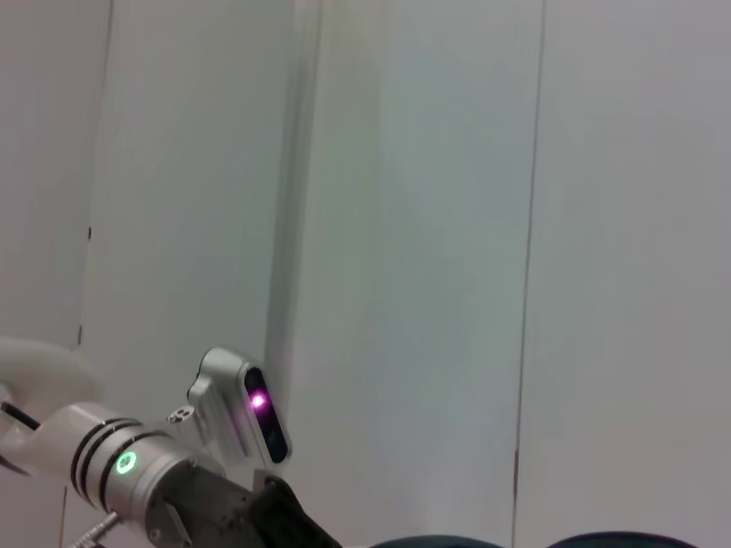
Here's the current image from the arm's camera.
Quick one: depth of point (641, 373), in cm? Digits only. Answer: 59.3
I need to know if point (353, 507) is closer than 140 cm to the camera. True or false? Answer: True
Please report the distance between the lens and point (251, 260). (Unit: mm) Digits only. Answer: 1434
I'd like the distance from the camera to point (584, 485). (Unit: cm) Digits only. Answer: 64.0
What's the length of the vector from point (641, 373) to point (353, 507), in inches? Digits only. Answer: 22.4
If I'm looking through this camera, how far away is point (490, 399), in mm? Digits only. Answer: 764
